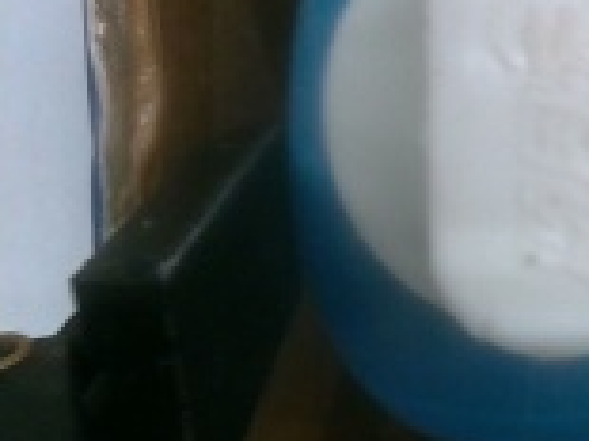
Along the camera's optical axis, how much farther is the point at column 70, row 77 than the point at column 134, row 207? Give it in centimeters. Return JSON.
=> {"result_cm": 19.5}
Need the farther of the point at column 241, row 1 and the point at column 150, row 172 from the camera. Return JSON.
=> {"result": "point at column 241, row 1"}
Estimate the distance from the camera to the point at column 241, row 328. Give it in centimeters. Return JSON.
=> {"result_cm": 8.4}
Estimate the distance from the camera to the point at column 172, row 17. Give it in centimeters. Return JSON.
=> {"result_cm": 10.5}
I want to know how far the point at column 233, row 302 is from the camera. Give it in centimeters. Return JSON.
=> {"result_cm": 8.1}
